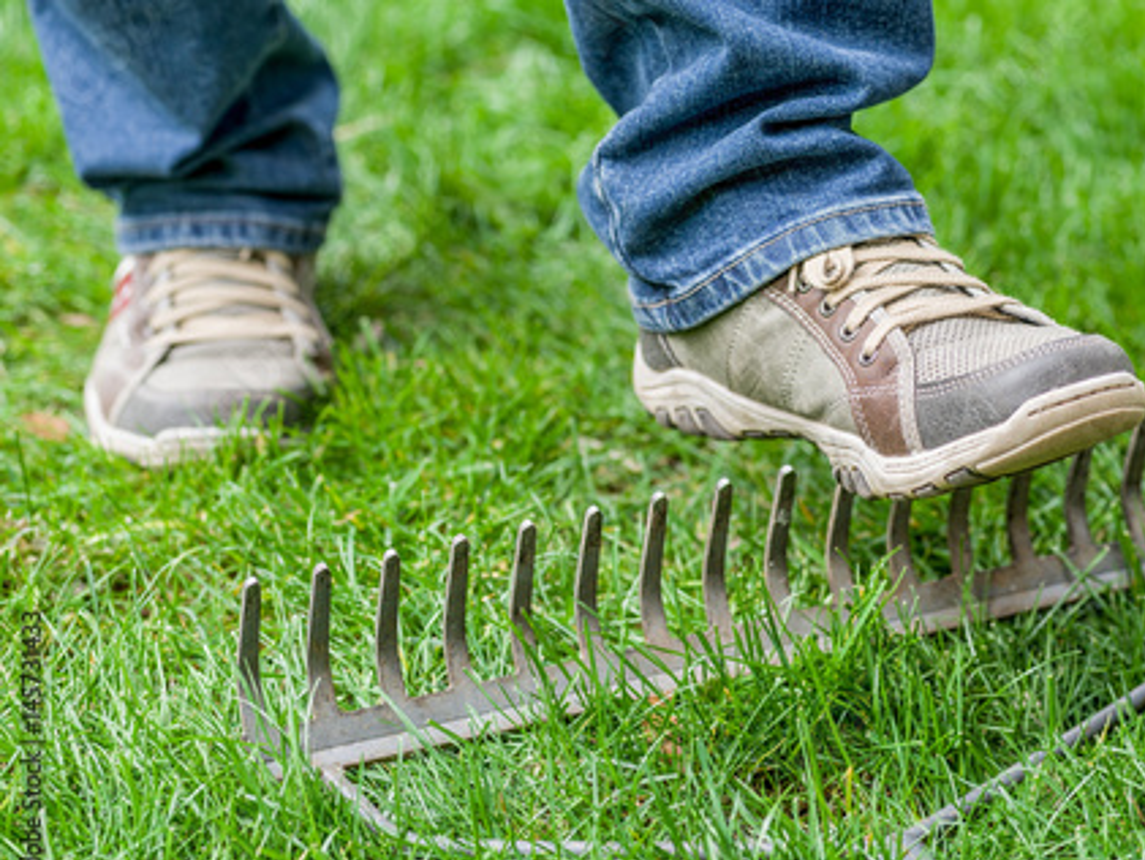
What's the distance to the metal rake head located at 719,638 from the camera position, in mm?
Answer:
Somewhere near 964 millimetres.
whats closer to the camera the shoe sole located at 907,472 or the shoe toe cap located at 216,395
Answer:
The closer one is the shoe sole.
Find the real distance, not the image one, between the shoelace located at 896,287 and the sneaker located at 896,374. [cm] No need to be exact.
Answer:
Roughly 5 centimetres in a straight line.
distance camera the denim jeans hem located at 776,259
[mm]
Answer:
Looks like 1000 millimetres.
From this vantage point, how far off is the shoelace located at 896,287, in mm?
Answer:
Around 986 millimetres.
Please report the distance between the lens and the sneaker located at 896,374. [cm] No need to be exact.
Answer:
It's about 96 centimetres away.
